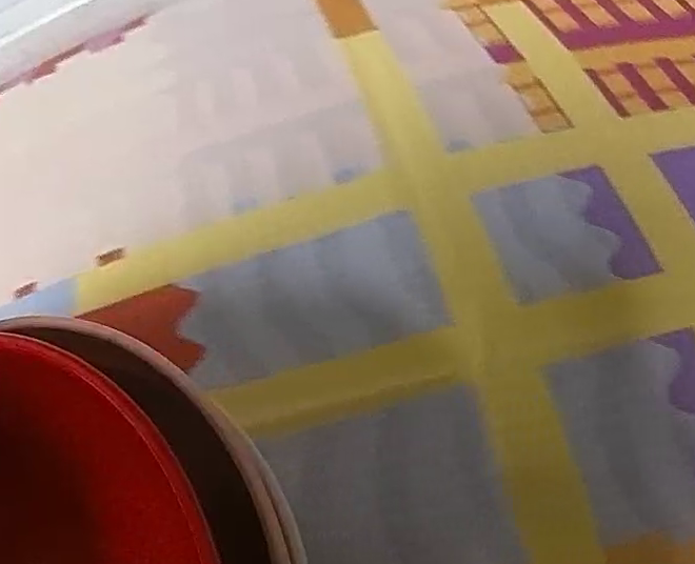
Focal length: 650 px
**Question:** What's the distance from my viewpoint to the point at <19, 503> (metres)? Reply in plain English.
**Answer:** Relative to the camera, the point at <19, 503> sits at a depth of 0.14 m.

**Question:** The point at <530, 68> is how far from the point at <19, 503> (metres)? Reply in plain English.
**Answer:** Measured point to point, the point at <19, 503> and the point at <530, 68> are 0.29 m apart.

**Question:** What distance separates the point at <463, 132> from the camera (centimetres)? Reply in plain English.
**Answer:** The distance from the camera to the point at <463, 132> is 29 cm.

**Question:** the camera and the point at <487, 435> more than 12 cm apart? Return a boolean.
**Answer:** true

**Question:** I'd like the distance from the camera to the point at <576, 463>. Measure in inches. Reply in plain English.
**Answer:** The distance from the camera to the point at <576, 463> is 8 in.

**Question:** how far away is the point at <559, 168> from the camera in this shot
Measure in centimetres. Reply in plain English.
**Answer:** The distance from the camera to the point at <559, 168> is 27 cm.

